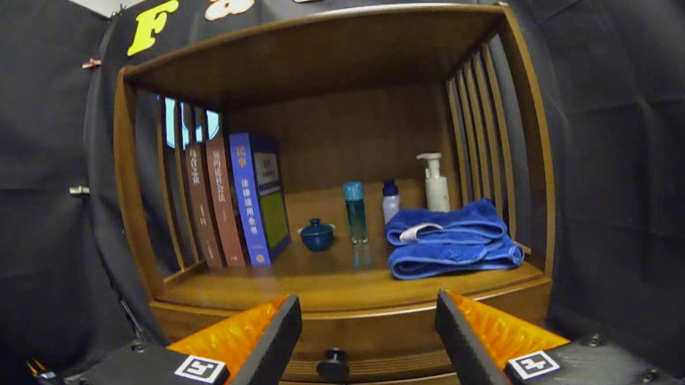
Operator: How far off is the dark round knob at (331,364) from whoever took this picture, in centimeters?
Robot: 28.5
Operator: Give me the range from the camera to the small blue lidded cup at (316,235). Measure in centimeters.
Robot: 54.7
Operator: depth from camera for the pump bottle at (435,182)
Measure in centimeters.
Robot: 53.7
